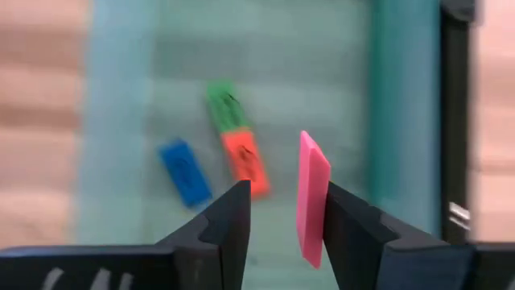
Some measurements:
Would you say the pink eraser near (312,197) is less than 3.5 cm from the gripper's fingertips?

Yes.

